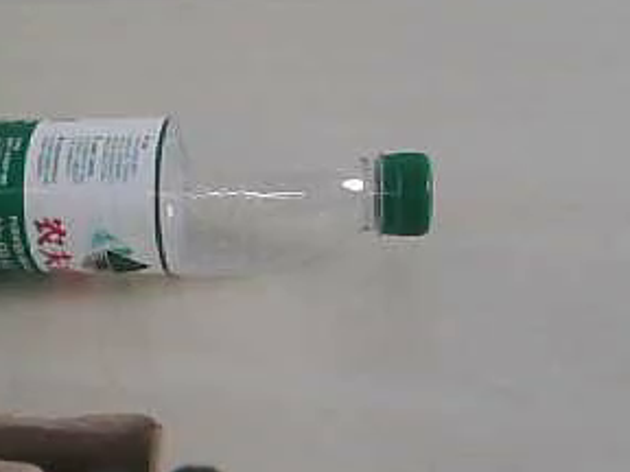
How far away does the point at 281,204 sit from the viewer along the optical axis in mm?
468

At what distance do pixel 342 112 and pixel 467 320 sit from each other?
0.537 feet

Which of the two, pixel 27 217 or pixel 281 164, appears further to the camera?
pixel 281 164

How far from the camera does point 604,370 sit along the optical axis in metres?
0.391

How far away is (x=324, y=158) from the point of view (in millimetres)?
509

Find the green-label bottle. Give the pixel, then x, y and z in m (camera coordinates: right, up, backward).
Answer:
(119, 195), at (-0.074, 0.015, -0.403)

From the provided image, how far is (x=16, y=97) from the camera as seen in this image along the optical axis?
0.569 metres

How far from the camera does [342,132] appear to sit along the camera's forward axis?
0.527 metres

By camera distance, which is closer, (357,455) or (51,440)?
(51,440)

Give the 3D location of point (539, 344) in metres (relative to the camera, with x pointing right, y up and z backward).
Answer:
(0.079, -0.039, -0.403)

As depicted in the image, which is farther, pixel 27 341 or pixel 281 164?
pixel 281 164

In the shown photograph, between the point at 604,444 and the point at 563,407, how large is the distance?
1.9 centimetres

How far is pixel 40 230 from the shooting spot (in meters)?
0.408

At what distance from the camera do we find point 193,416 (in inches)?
14.75

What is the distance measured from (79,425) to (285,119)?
261 mm

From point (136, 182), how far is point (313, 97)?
17.5 cm

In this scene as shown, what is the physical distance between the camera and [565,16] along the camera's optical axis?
618mm

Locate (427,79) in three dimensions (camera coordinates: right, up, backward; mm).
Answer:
(56, 80, -566)
